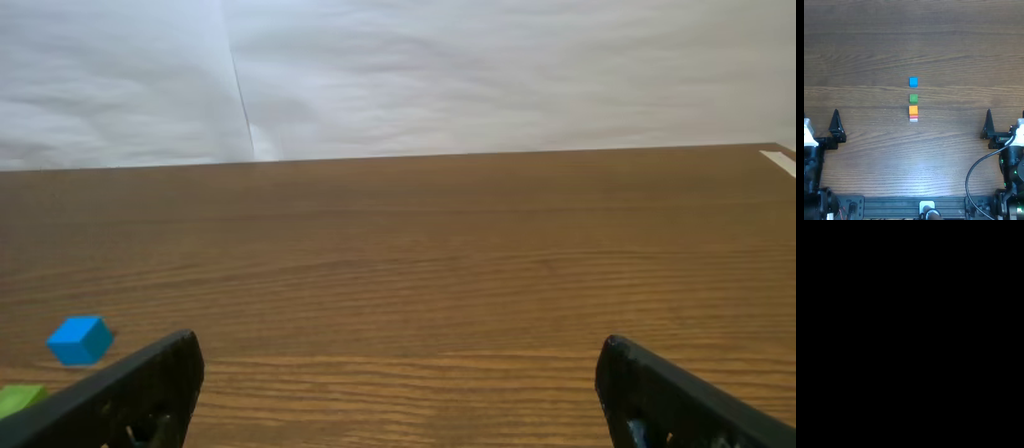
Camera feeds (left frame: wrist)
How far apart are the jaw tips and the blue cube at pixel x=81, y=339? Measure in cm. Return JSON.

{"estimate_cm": 32.2}

